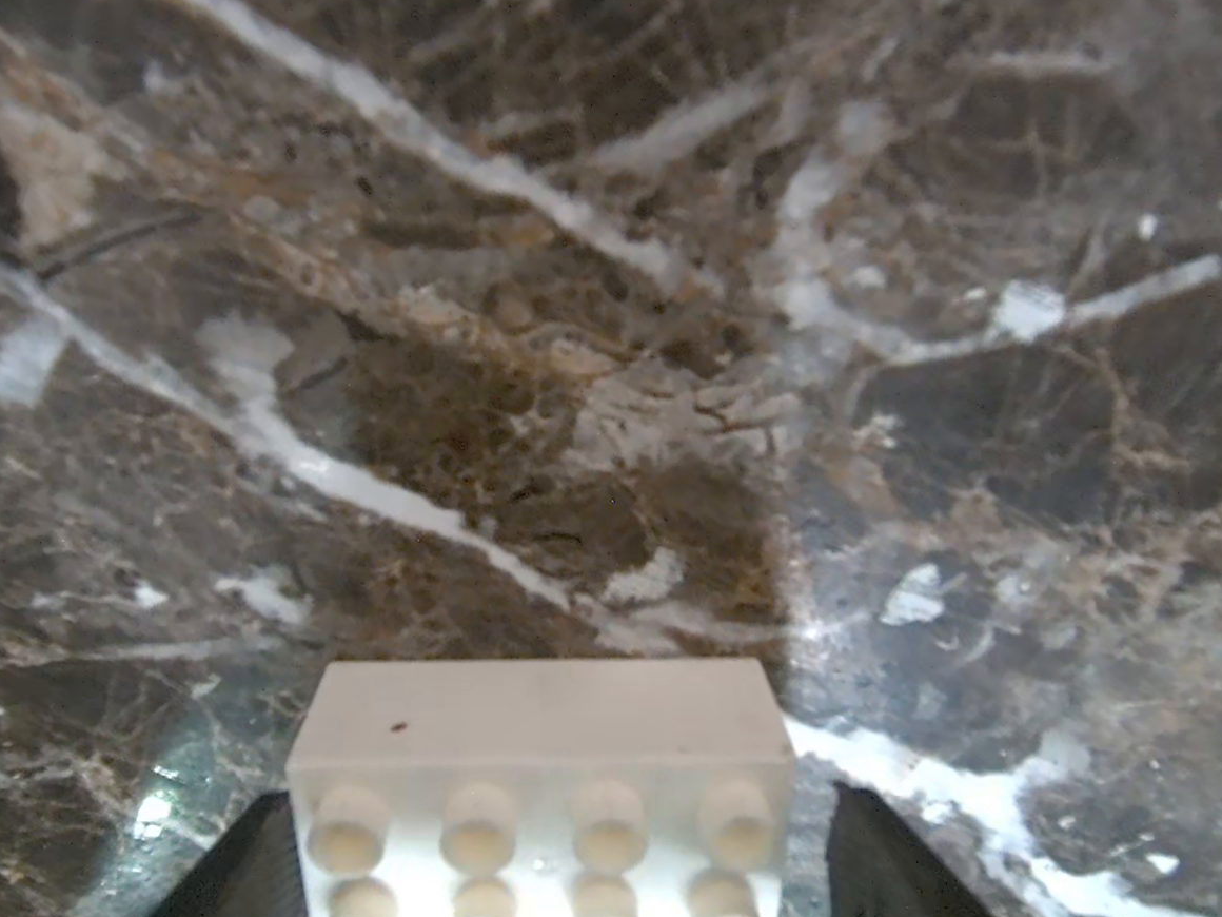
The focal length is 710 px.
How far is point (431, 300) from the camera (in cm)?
8.7
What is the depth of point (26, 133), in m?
0.080
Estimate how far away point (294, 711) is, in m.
0.107
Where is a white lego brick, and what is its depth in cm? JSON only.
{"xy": [532, 808], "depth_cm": 8.9}
